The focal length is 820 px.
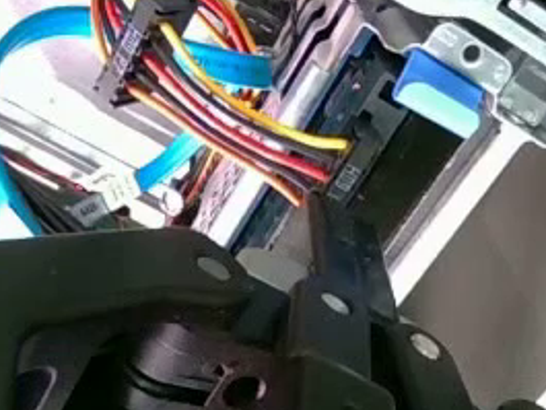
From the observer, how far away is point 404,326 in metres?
0.13

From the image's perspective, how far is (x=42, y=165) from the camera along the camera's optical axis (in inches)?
12.96

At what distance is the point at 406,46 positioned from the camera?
15.6cm

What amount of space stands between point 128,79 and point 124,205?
12.2 centimetres

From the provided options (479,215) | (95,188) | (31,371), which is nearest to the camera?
(31,371)

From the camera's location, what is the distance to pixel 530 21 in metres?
0.14

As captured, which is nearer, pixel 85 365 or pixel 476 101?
pixel 85 365

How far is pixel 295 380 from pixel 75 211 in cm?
19.8

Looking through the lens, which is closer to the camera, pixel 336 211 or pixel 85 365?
pixel 85 365

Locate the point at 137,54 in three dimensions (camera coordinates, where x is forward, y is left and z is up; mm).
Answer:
(158, 26, 28)

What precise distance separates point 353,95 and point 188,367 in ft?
0.27

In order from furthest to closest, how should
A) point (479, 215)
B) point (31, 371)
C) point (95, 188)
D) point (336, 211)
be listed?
point (479, 215)
point (95, 188)
point (336, 211)
point (31, 371)

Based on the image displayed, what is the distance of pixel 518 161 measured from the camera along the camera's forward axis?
0.30 metres

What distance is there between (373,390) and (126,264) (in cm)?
3.5

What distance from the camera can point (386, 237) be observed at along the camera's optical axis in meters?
0.17

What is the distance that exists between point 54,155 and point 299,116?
0.594ft

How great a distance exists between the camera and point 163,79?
0.16 m

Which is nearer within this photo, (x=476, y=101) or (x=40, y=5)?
(x=476, y=101)

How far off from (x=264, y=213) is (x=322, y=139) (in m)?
0.03

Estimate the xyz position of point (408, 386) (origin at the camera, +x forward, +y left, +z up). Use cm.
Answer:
(11.3, -1.9, -2.6)

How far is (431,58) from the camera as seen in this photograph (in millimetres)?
158

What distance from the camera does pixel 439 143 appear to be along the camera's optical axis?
16.7 cm

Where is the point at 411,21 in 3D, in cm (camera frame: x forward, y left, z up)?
(15.7, -2.6, 3.4)
